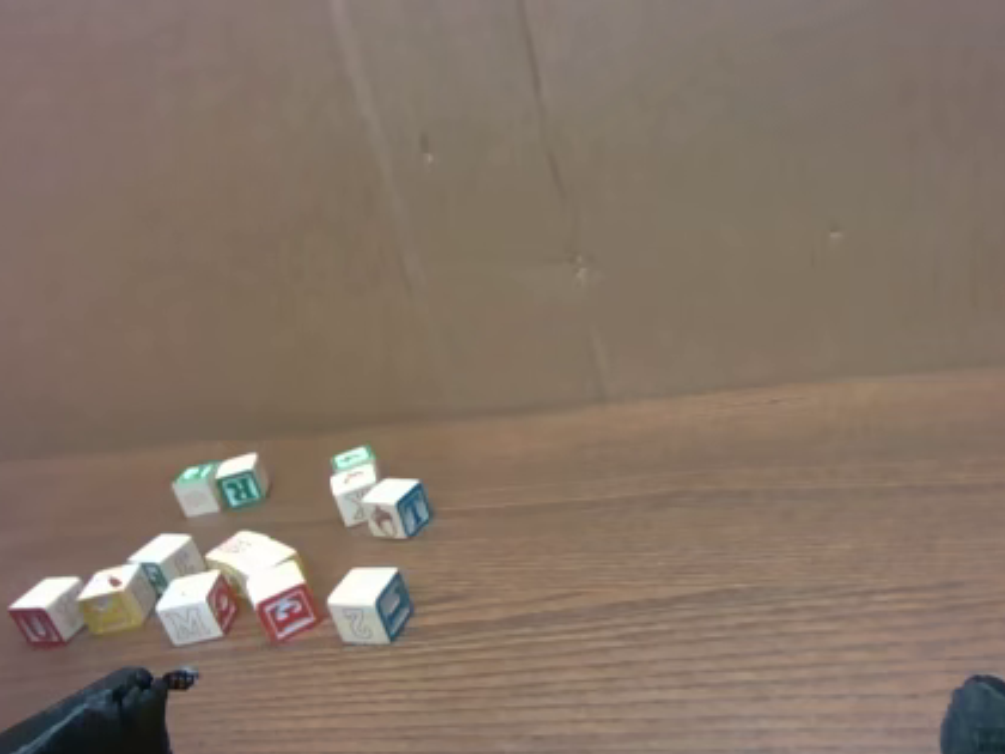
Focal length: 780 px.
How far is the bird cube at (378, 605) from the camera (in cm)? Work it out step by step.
Physical span ≈ 4.4 cm
Opposite edges: (329, 605), (410, 605)
Apparent span = 410 - 329 = 81 px
Distance = focal length · physical span / apparent span = 780 · 4.4 / 81 = 42.4 cm
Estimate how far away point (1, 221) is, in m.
0.755
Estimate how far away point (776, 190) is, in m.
0.556
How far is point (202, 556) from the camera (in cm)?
56.3
